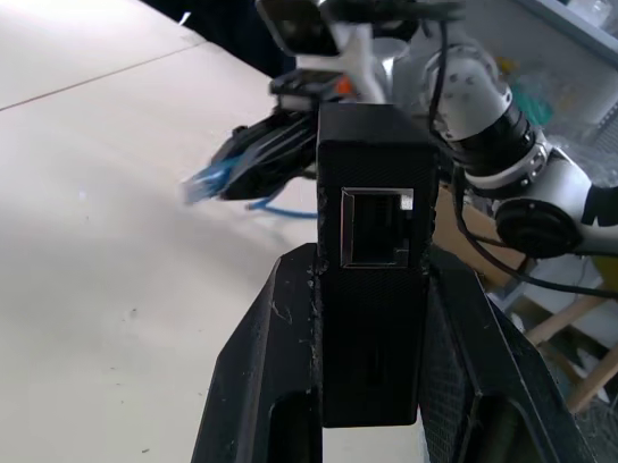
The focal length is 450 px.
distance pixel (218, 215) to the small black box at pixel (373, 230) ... 12.0 in
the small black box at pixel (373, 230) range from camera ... 3.1 in
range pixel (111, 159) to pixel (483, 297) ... 13.8 in
